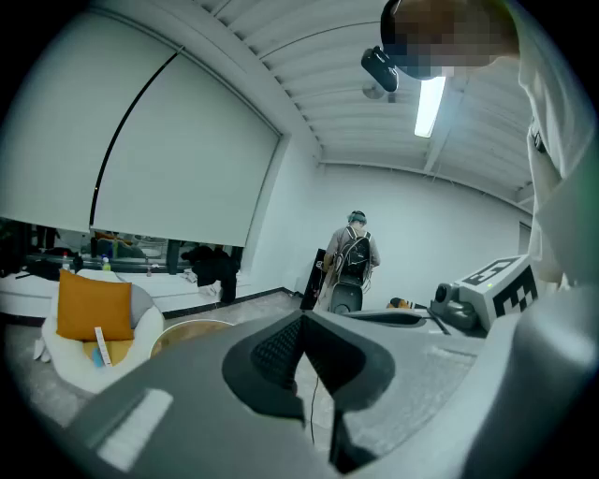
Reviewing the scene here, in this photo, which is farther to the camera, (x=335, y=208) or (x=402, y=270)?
(x=335, y=208)

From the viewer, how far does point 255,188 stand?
1784 millimetres

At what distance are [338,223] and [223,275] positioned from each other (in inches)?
74.79

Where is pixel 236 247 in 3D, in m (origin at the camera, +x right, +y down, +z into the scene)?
(-0.954, 0.103, 1.993)

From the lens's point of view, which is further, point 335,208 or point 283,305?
point 335,208

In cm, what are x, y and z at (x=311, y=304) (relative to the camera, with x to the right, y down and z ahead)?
(16.4, 98.9, 206.5)

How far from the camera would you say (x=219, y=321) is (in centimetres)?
78.9

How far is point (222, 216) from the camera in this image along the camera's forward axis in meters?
1.502

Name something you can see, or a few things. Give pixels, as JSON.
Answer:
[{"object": "person", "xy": [355, 255]}]

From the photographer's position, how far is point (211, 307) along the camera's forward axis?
1394 millimetres

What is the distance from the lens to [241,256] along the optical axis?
1.938 metres

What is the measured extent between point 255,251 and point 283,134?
5.782 feet

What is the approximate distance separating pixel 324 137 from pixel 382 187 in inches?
50.77

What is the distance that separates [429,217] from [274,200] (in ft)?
7.681

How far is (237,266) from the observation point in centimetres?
170.7

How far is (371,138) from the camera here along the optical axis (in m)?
1.713

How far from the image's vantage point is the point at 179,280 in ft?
3.777

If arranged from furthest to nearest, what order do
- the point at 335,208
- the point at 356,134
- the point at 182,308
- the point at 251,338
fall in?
the point at 335,208
the point at 356,134
the point at 182,308
the point at 251,338
